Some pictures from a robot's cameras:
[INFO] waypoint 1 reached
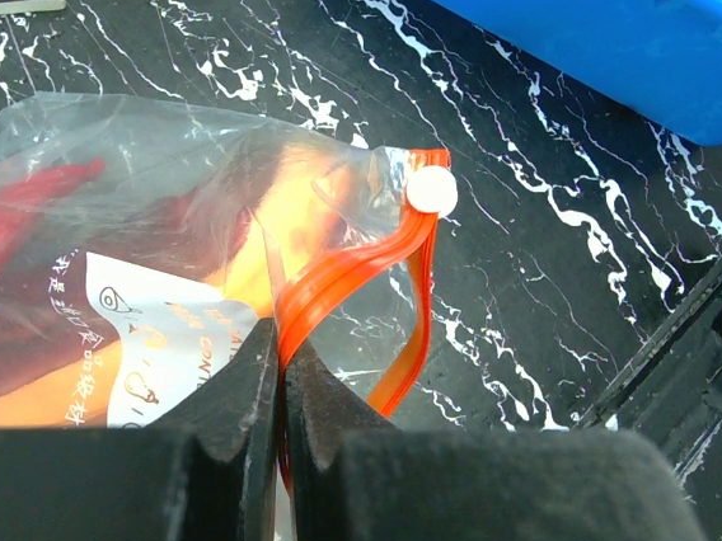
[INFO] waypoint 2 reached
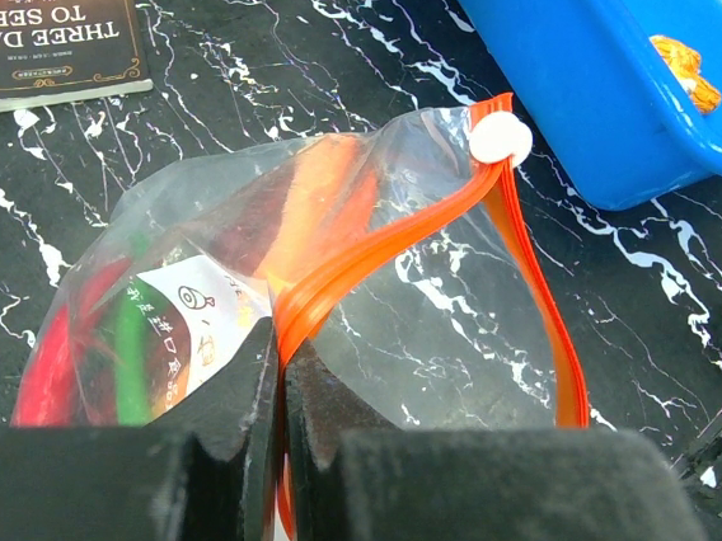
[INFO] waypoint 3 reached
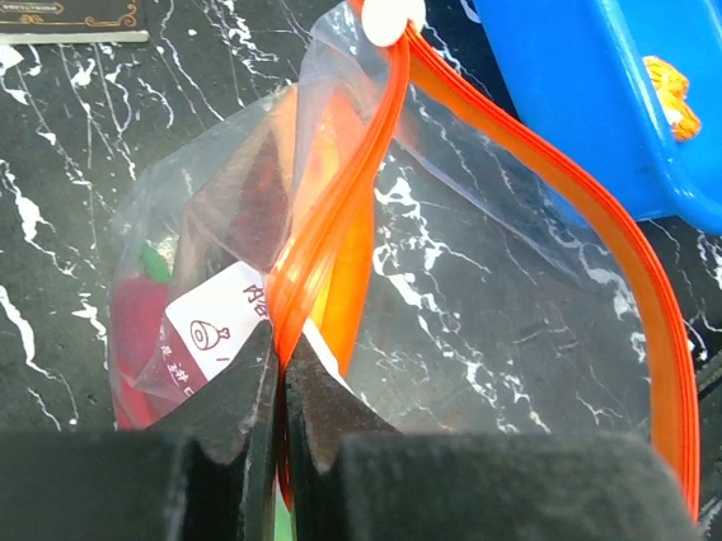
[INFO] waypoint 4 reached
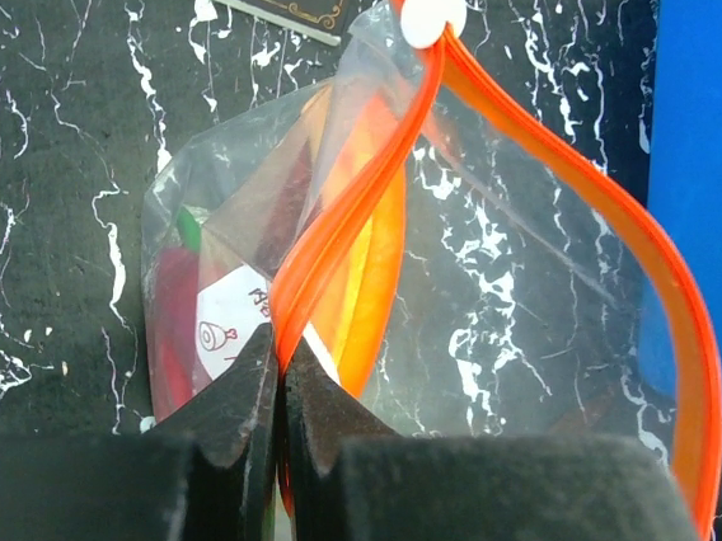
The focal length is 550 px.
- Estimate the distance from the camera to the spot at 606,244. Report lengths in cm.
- I'd say 44.2 cm.
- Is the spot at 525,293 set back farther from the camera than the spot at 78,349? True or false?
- True
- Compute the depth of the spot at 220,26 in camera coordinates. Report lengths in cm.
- 34.3 cm or so.
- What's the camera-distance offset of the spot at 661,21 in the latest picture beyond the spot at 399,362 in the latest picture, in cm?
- It's 6.8 cm deeper.
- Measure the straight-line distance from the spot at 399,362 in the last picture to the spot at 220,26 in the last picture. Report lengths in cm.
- I get 25.1 cm.
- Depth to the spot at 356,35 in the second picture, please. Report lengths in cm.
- 43.6 cm, roughly.
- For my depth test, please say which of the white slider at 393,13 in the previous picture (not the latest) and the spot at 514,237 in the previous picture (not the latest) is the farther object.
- I'd go with the spot at 514,237 in the previous picture (not the latest).
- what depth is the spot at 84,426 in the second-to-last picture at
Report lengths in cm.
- Approximately 30.1 cm.
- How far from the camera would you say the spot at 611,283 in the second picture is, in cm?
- It's about 41.4 cm away.
